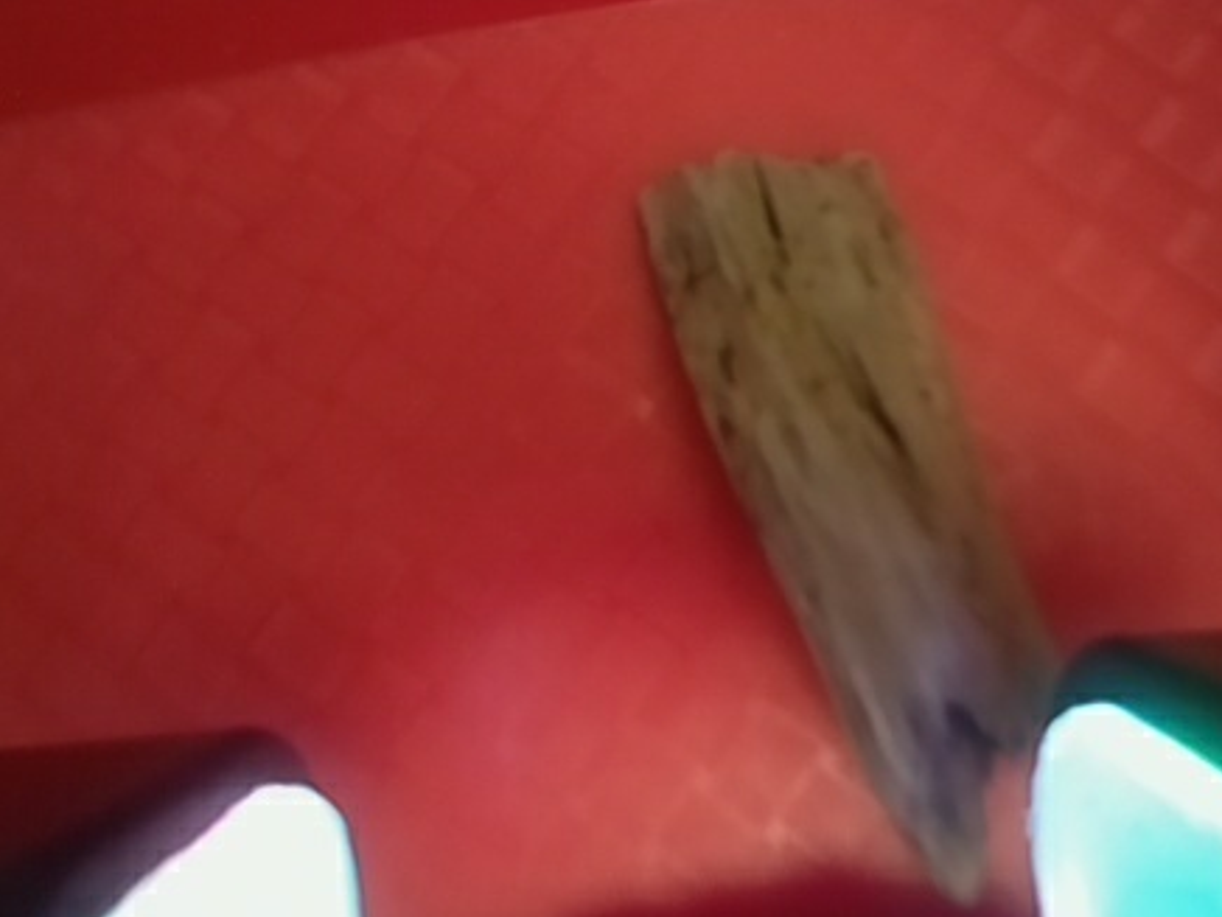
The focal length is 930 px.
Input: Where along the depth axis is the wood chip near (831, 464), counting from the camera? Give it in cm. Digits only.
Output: 7.5
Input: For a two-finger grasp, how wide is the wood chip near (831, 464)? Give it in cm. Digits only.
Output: 2.0
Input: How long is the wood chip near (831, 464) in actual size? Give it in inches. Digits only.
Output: 2.5
